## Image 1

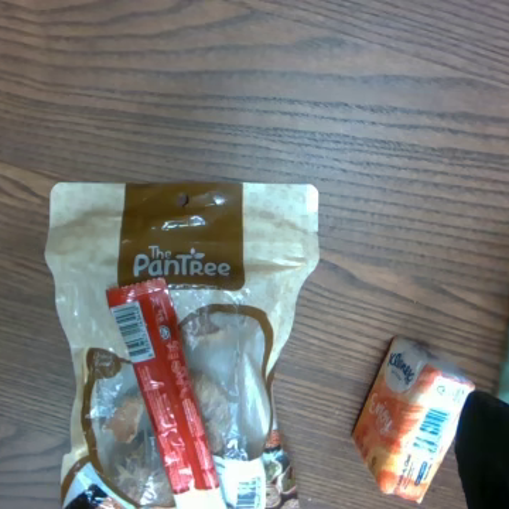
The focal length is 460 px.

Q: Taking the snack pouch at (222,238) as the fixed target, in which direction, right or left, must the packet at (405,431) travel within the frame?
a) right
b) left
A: b
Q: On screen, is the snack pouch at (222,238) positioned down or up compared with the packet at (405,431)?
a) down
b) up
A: b
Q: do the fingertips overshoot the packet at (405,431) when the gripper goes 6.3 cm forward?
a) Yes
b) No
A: b
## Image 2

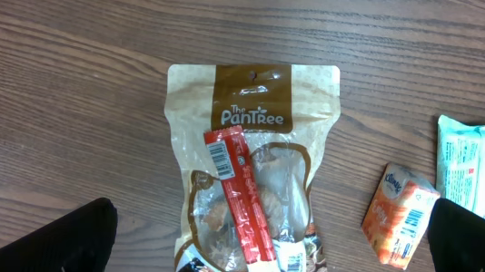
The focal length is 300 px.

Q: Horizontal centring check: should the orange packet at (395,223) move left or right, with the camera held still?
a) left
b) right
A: a
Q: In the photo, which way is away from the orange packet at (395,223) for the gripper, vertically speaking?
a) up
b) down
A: a
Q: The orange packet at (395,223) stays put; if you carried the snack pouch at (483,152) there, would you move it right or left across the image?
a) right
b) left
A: b
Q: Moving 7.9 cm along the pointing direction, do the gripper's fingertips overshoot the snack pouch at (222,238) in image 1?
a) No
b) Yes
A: a
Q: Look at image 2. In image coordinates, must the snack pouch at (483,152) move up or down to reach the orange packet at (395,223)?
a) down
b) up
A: a
